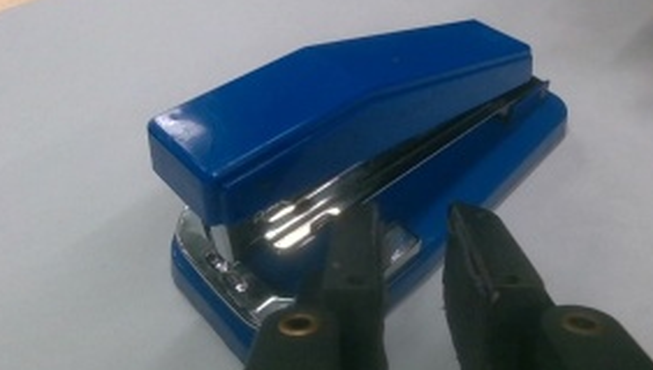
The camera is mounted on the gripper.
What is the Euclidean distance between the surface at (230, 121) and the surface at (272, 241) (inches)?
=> Approximately 1.3 inches
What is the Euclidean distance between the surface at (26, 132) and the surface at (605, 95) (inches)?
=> Approximately 8.3 inches
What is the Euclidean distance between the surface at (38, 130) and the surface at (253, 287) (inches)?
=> Approximately 4.5 inches
